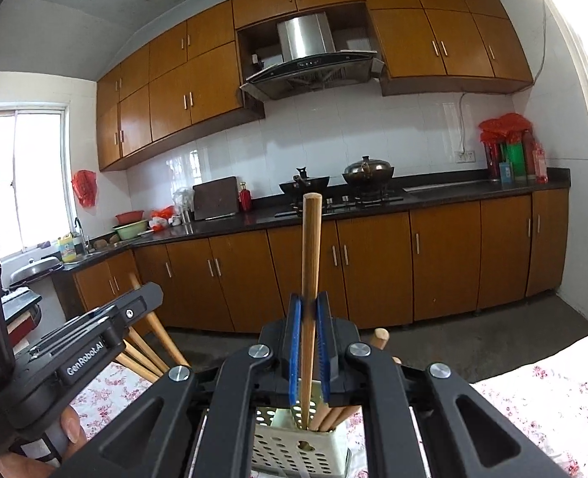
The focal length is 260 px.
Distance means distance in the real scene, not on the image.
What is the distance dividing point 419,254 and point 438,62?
1171mm

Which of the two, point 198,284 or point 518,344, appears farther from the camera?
point 198,284

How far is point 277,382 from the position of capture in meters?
0.069

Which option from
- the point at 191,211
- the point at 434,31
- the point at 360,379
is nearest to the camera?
the point at 360,379

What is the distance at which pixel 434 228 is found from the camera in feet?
3.885

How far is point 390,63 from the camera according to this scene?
1.187 meters

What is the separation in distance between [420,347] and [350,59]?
1.648 meters

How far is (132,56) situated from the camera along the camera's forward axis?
153.9 centimetres

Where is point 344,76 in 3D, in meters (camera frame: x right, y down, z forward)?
(0.321, -1.075, 1.443)

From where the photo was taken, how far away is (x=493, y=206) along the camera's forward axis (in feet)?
3.494

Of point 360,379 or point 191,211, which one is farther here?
point 191,211

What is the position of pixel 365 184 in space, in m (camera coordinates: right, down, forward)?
(0.414, -0.318, 1.440)

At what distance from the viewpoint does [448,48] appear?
105.3cm

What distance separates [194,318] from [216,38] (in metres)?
2.013

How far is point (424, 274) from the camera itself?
1259mm

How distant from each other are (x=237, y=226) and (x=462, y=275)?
1.308 meters

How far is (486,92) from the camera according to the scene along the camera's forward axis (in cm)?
130.9

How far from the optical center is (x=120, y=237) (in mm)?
2026

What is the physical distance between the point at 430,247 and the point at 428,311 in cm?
39.8

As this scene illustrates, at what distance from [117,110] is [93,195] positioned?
77.8 centimetres

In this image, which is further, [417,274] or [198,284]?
[198,284]

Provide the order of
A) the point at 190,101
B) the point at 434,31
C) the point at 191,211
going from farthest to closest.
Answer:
the point at 191,211, the point at 190,101, the point at 434,31

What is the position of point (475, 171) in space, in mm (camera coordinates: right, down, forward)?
(1310, -488, 1497)
